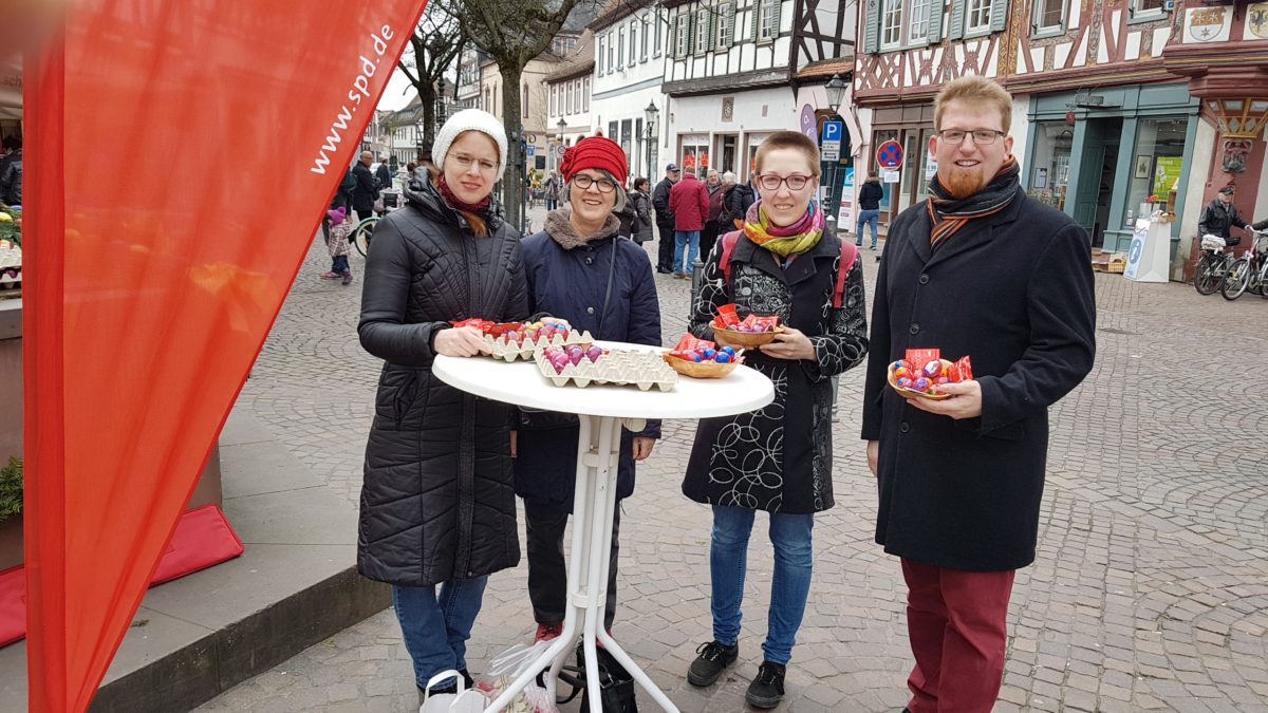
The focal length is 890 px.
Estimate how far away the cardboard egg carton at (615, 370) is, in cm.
215.8
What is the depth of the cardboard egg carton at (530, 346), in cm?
234.2
